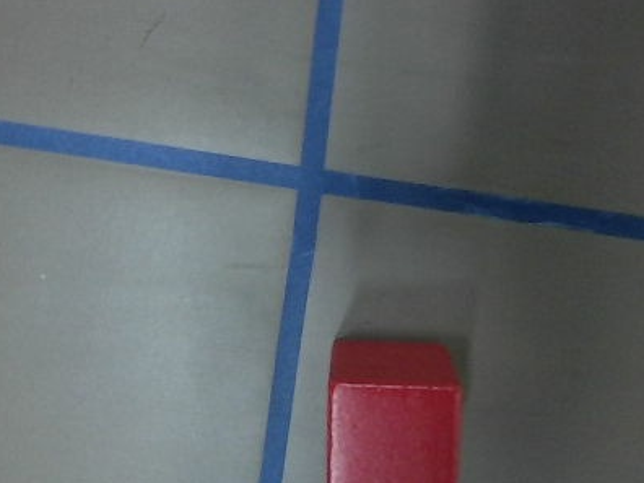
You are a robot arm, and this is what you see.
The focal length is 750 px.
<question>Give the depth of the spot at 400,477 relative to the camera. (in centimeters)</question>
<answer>It's 26.7 centimeters away.</answer>
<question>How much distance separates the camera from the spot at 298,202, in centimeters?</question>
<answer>I'd say 30.4 centimeters.</answer>
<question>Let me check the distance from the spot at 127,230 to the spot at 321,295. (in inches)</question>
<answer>Just about 3.2 inches.</answer>
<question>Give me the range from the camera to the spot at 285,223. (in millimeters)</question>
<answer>Maybe 305 millimeters.</answer>
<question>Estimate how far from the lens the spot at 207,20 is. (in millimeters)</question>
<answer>Somewhere near 292 millimeters.</answer>
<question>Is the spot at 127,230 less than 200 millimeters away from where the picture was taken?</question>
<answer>no</answer>
